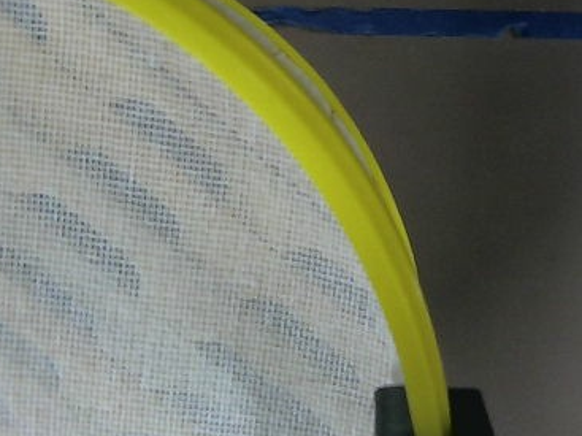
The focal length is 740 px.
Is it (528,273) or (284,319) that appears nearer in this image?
(284,319)

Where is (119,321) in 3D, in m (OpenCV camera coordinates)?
(-0.037, 0.022, 0.167)

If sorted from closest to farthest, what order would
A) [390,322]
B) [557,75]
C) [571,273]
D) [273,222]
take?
[390,322], [273,222], [557,75], [571,273]

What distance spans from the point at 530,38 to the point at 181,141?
0.533 feet

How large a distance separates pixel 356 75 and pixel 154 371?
0.481ft

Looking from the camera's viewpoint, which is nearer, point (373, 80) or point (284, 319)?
point (284, 319)

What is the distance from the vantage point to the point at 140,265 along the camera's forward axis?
16.3cm

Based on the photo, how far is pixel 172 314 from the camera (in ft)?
0.54

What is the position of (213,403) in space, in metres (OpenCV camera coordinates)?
(-0.017, 0.040, 0.167)

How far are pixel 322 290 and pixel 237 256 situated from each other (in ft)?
0.07

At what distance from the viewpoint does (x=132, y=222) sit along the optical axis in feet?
0.53

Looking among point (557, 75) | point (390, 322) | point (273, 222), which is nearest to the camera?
point (390, 322)

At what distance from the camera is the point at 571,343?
29.5cm

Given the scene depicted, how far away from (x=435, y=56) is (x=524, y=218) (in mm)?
73

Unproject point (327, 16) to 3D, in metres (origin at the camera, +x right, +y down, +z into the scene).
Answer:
(0.013, -0.074, 0.268)

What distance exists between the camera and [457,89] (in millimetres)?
270

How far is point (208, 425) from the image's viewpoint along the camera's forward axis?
0.552ft

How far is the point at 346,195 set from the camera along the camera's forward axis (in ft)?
0.42

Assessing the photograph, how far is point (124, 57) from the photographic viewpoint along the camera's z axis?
0.15 metres

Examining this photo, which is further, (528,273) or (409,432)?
(528,273)

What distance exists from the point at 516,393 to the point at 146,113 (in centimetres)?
21.7

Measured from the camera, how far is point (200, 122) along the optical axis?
151mm
